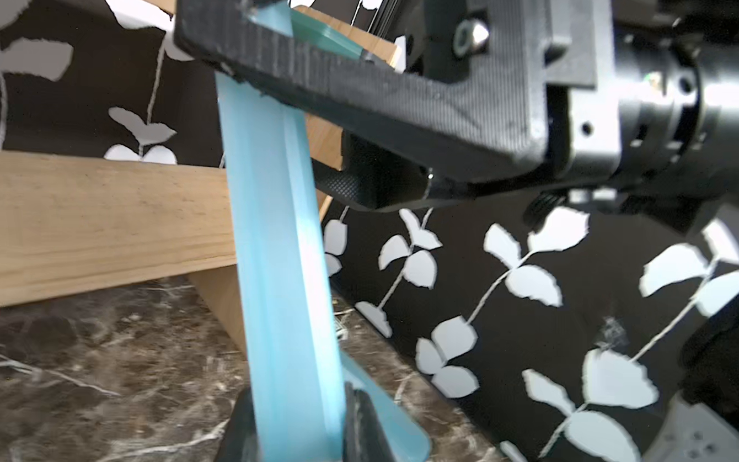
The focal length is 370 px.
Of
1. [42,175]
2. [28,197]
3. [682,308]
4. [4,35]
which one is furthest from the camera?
[682,308]

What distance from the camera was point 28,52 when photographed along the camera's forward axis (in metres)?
0.401

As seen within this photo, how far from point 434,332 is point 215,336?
49.2 centimetres

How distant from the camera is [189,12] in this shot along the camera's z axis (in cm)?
7.2

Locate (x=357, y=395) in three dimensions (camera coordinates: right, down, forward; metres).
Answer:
(-0.004, 0.035, 0.090)

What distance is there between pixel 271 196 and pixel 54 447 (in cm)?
45.1

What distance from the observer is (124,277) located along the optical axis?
0.296m

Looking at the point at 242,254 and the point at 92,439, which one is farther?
the point at 92,439

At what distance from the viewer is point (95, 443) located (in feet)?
1.229

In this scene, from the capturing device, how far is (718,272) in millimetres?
662

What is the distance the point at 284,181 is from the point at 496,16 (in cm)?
5.6

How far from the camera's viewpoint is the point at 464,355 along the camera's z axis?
2.799 feet

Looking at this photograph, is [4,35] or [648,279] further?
[648,279]

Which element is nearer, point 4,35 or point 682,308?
point 4,35

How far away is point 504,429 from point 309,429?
0.855 metres

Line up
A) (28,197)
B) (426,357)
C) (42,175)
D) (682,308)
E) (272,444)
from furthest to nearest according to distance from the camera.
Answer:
(426,357) → (682,308) → (42,175) → (28,197) → (272,444)

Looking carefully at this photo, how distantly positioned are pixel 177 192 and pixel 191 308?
230 mm

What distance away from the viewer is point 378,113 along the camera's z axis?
7.9 cm

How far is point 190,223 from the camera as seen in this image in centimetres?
40.3

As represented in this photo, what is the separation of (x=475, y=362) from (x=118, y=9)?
875 mm

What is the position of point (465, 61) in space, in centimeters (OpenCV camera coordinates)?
(2.1, -3.6, 8.4)

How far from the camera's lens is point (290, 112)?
84 millimetres

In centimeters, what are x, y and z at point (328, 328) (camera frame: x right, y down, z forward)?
(-1.0, 2.0, 8.6)
